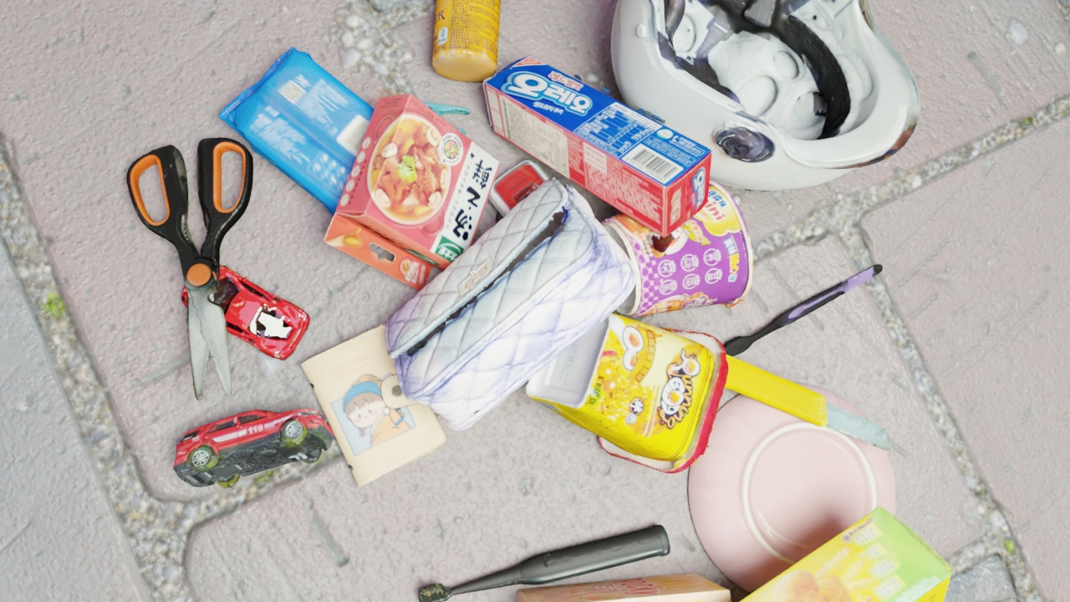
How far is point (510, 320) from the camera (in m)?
0.552
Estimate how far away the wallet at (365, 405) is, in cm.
64.3
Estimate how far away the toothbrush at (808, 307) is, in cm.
70.8
